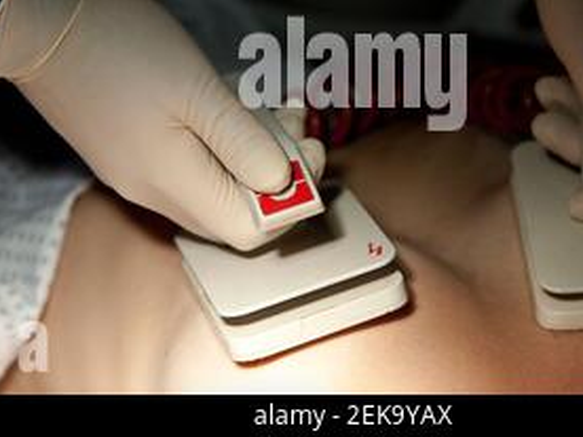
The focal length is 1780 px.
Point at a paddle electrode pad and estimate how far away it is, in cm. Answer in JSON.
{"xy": [296, 267], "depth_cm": 82.1}
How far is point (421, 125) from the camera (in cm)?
94.1
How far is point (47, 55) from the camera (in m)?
0.847
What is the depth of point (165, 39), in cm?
84.9
